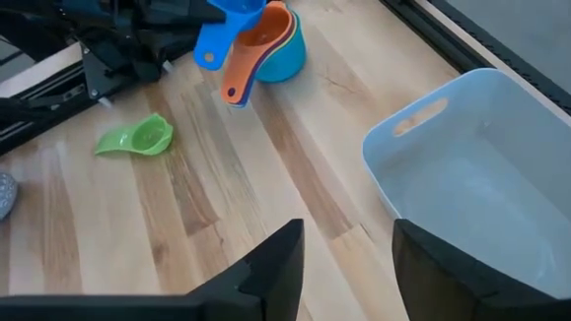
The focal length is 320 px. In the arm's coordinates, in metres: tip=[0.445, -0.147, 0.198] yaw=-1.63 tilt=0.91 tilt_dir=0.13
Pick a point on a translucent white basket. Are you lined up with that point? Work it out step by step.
Translucent white basket: at (496, 173)
Going straight down, the gripper lands at: (384, 313)
Offset right in the picture ~ 0.118 m
Offset up in the picture ~ 0.119 m
Picture right, in the arm's axes = (cos(yaw), sin(yaw)) = (cos(-1.63), sin(-1.63)) = (-0.059, -0.998)
Picture up, in the arm's axes = (-sin(yaw), cos(yaw)) = (0.998, -0.059)
Move = offset right * picture right + offset up * picture up = 0.118 * (-0.059, -0.998) + 0.119 * (0.998, -0.059) = (0.112, -0.125) m
Target = tip + move = (0.445, -0.147) + (0.112, -0.125) = (0.557, -0.272) m
Distance to move = sqrt(0.112**2 + (-0.125)**2) = 0.168 m
Lined up (within 0.02 m)? 0.168 >= 0.02, so no
